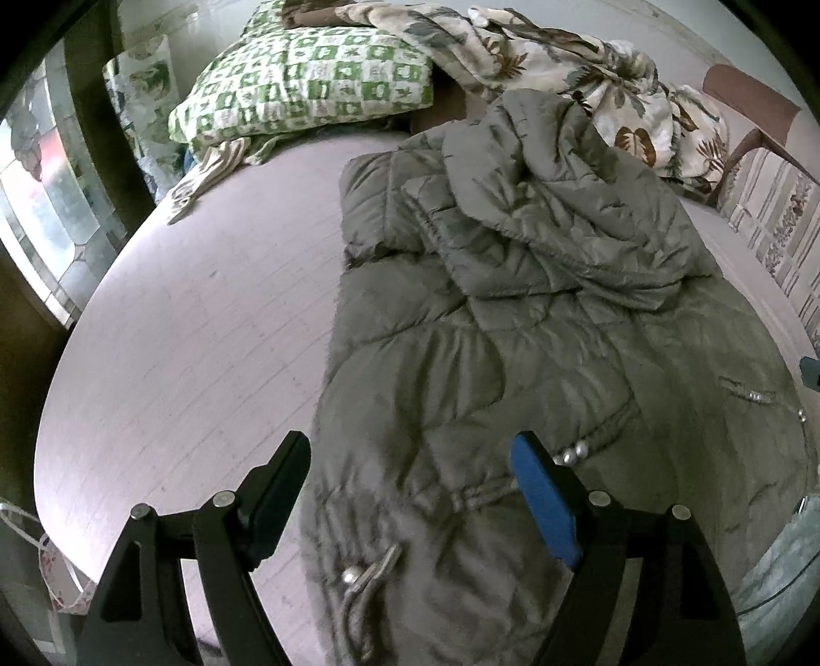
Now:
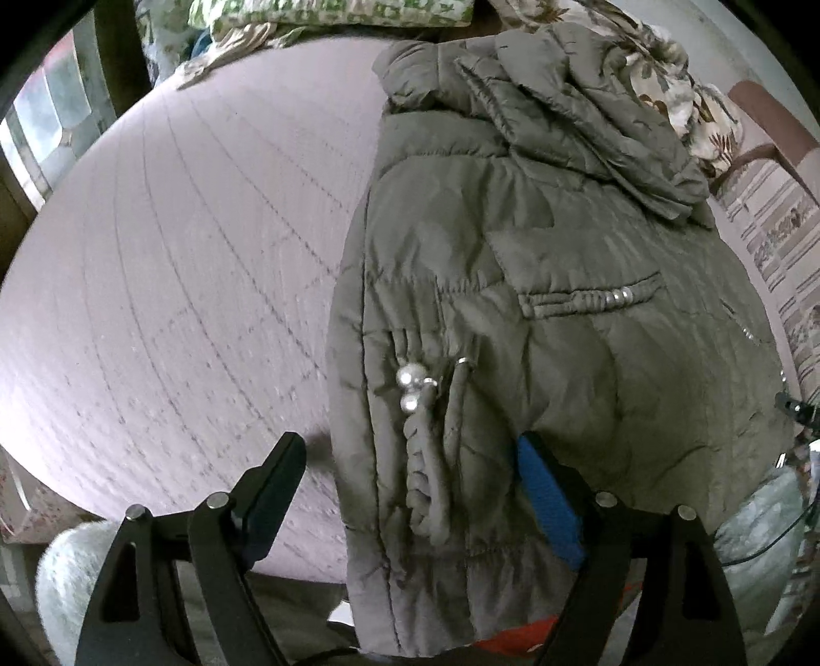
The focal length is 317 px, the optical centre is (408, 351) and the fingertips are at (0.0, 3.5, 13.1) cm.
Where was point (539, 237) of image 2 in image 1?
[478, 425]
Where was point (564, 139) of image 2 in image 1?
[520, 265]
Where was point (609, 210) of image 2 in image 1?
[577, 335]
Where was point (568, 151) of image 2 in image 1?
[527, 280]
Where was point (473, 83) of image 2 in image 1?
[420, 218]
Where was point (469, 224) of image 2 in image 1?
[403, 432]
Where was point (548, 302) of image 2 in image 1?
[483, 491]
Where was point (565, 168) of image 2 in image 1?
[527, 296]
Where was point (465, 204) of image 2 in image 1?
[397, 411]
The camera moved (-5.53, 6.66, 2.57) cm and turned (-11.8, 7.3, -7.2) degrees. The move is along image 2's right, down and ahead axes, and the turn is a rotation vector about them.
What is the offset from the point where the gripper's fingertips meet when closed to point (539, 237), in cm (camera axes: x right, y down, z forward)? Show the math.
Same point in image 1: (478, 425)
Lens distortion: too large to triangulate
Depth ≈ 14.7 cm
Right of the camera ≈ 6.8 cm
Down from the camera ≈ -5.9 cm
Offset = (right, down, depth) − fingertips = (6.8, -5.9, 14.7) − (0.0, 3.5, 13.1) = (6.8, -9.4, 1.6) cm
Is that point where the fingertips would close? no
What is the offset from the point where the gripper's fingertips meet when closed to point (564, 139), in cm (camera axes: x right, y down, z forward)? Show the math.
Same point in image 1: (520, 265)
Lens distortion: too large to triangulate
Depth ≈ 18.0 cm
Right of the camera ≈ 11.9 cm
Down from the camera ≈ -16.2 cm
Offset = (right, down, depth) − fingertips = (11.9, -16.2, 18.0) − (0.0, 3.5, 13.1) = (11.9, -19.7, 4.9) cm
Is that point where the fingertips would close? no
